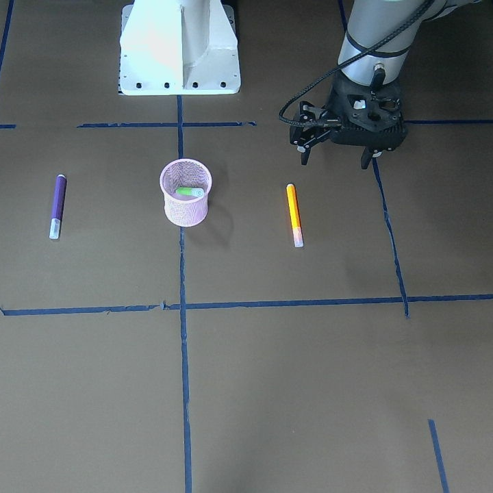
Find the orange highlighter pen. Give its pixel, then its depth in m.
(296, 218), 0.914 m
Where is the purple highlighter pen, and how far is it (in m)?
(60, 184), 0.917 m
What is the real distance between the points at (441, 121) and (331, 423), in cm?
69.4
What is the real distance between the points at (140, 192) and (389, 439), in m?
0.621
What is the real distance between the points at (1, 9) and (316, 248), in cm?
92.4
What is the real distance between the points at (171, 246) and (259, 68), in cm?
48.2
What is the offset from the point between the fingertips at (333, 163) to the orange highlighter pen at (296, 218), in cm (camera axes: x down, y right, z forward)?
7.3, -2.5, 18.6
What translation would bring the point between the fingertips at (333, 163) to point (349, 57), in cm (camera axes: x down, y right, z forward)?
-8.9, -2.6, -18.1
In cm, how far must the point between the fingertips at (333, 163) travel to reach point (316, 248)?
20.8
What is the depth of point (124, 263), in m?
0.863
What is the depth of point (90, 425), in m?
0.750
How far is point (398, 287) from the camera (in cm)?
87.5
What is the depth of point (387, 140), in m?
0.547
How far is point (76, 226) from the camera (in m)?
0.890
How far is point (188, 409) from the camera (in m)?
0.764
